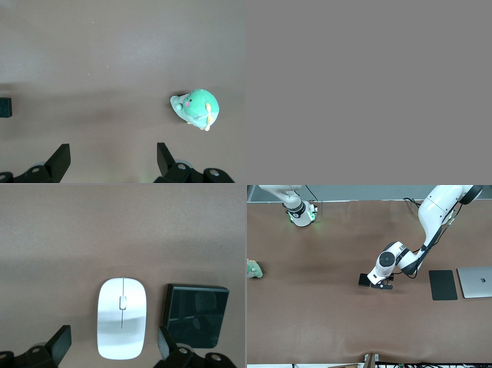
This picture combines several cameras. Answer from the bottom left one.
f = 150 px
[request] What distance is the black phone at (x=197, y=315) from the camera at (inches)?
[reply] 7.3 in.
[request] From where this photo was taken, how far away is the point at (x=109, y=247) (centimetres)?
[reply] The point at (x=109, y=247) sits about 17.7 cm away.
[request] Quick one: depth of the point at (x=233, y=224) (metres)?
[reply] I'd say 0.178 m.
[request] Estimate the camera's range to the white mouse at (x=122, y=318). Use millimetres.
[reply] The white mouse at (x=122, y=318) sits about 166 mm away.
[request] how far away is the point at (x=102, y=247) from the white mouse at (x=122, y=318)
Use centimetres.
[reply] Roughly 8.6 cm.
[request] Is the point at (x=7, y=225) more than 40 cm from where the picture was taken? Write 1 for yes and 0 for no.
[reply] 0
